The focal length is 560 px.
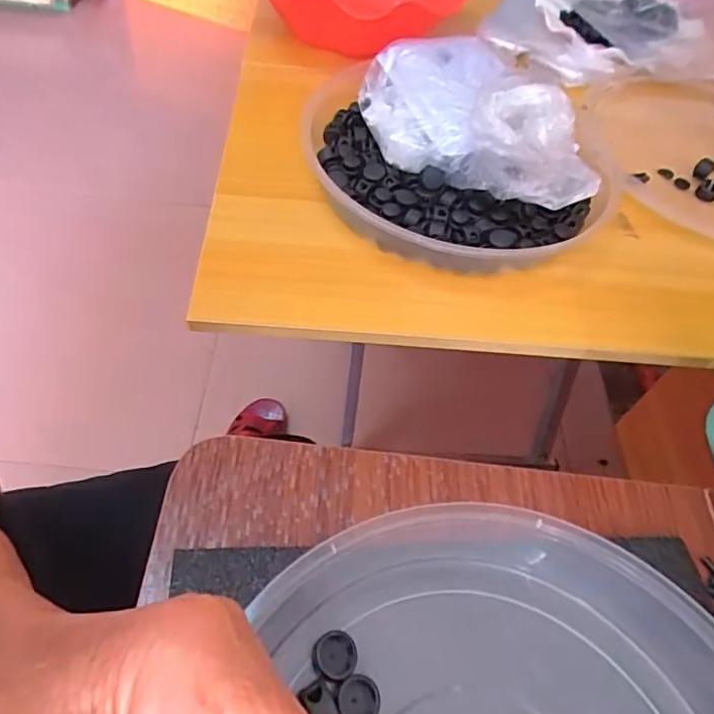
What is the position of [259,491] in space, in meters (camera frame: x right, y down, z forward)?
(-0.049, 0.066, 0.281)

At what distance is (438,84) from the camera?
1.292 feet

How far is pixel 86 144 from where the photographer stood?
5.077ft

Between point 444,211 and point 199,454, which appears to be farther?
point 444,211

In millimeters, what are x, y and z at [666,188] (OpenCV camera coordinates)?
(254, -141, 467)

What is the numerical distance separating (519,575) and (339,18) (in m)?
0.464

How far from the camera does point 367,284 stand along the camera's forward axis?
374 mm

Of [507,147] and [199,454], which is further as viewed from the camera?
[507,147]

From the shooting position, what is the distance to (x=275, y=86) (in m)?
0.516

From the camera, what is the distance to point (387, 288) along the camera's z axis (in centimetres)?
37.6

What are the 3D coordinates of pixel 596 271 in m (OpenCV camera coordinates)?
(0.169, -0.061, 0.402)

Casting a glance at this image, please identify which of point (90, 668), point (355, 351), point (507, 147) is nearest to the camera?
point (90, 668)

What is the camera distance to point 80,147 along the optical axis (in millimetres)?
1559

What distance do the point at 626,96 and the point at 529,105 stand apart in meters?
0.241

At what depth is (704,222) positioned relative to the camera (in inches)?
18.08

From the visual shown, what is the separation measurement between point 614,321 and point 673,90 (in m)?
0.301

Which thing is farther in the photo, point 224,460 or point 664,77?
point 664,77

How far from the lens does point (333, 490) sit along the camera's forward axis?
0.924ft

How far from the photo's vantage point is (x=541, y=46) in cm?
54.9

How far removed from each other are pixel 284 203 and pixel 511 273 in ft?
0.562

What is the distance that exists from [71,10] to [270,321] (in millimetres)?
1675

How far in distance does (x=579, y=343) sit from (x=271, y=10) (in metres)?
0.432

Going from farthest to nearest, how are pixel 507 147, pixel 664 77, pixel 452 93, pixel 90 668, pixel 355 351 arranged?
pixel 355 351 > pixel 664 77 > pixel 452 93 > pixel 507 147 > pixel 90 668
